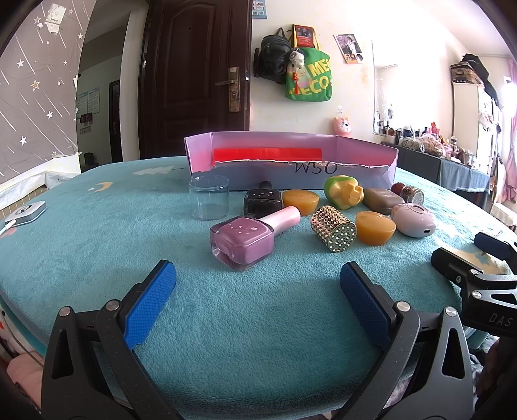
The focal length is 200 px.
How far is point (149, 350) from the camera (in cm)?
6.2
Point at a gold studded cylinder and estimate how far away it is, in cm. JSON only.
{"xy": [334, 229], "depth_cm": 12.8}
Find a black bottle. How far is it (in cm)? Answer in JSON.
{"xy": [262, 202], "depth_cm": 17.5}
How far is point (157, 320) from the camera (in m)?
0.078
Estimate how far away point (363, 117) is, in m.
1.316
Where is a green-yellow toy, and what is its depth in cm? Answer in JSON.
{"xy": [343, 191], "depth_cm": 19.1}
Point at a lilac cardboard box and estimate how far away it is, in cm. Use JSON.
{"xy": [368, 161], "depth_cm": 33.9}
